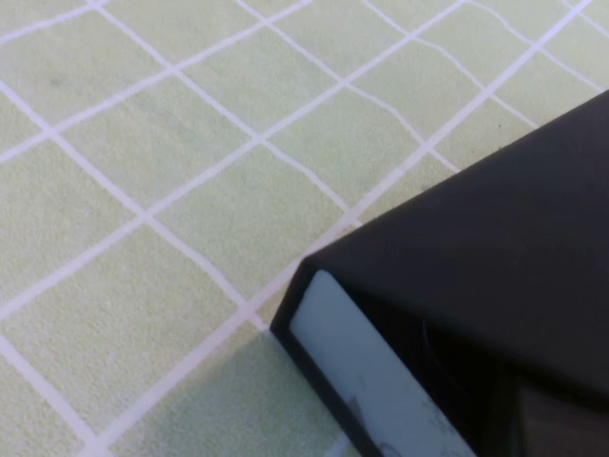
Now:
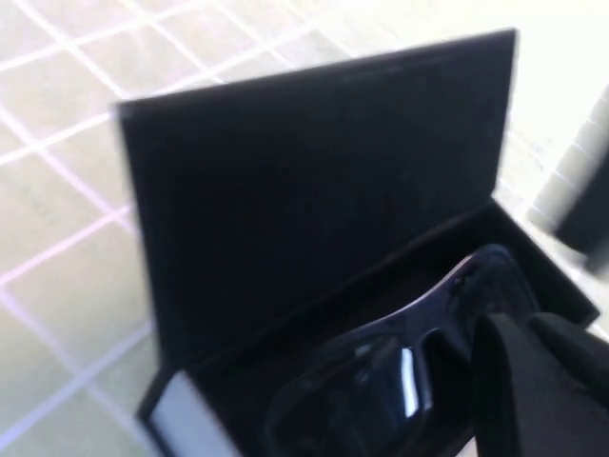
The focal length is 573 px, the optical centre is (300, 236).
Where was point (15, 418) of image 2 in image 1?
[185, 351]
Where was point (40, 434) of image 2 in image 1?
[212, 368]
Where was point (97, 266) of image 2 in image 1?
[248, 191]
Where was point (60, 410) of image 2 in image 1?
[230, 343]
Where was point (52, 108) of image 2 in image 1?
[182, 31]
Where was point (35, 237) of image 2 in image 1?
[182, 164]
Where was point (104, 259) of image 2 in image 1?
[254, 184]
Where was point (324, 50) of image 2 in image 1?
out of view
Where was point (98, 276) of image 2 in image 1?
[251, 202]
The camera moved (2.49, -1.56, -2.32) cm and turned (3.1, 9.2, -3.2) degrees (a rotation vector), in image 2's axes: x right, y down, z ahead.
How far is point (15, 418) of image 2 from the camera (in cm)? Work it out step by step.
Match in image 1: (185, 351)
Lens distortion: small
Without the rotation = (185, 351) rotated by (-3.1, -9.2, 3.2) degrees = (75, 380)
Parallax in x = 75 - 15 = 60 px
Pixels from centre = 75 - 300 = -225 px
Depth = (focal length * move right - pixels from centre * move ahead) / parallax = (573 * 2.49 - (-225) * (-2.32)) / 60 = (1426.77 - 522) / 60 = 904.77 / 60 = 15.1 cm
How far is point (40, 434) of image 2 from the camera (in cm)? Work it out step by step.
Match in image 1: (212, 368)
Lens distortion: small
Without the rotation = (212, 368) rotated by (-3.1, -9.2, 3.2) degrees = (104, 399)
Parallax in x = 104 - 40 = 64 px
Pixels from centre = 104 - 300 = -196 px
Depth = (focal length * move right - pixels from centre * move ahead) / parallax = (573 * 2.49 - (-196) * (-2.32)) / 64 = (1426.77 - 454.72) / 64 = 972.05 / 64 = 15.2 cm
